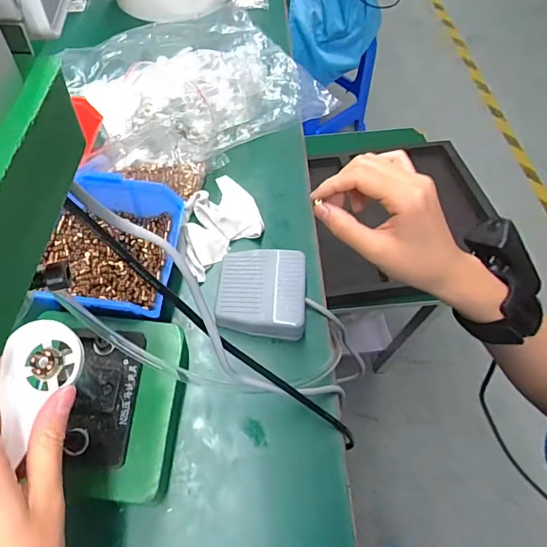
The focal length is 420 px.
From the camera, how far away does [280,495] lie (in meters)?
0.337

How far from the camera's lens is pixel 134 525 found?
0.320 metres

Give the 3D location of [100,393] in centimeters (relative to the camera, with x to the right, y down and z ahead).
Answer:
(-12.3, 8.4, 29.5)

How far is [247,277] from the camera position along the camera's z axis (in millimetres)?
395

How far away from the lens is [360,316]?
40.44 inches

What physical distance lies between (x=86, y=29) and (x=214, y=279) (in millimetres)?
517

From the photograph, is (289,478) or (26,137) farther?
(289,478)

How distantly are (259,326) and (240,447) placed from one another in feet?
0.320

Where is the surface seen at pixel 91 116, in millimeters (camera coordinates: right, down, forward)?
(-212, -183, 450)

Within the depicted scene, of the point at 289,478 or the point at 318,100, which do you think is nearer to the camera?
the point at 289,478

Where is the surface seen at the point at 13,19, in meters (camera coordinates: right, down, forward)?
(-0.077, -0.076, 0.110)

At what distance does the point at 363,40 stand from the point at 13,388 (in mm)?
1324

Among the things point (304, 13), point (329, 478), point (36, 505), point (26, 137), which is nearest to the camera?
point (26, 137)

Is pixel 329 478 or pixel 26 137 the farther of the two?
pixel 329 478

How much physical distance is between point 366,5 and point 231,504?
50.16 inches

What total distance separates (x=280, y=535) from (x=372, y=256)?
0.690 feet

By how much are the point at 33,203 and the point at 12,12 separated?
58mm

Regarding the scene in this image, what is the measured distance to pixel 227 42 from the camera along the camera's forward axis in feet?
1.964

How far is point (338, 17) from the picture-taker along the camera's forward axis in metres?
1.086

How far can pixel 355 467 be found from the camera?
1.104m

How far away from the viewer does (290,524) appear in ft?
1.083

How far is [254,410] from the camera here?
0.358m

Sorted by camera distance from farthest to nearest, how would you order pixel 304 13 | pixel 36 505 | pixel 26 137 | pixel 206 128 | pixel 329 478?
pixel 304 13, pixel 206 128, pixel 329 478, pixel 36 505, pixel 26 137
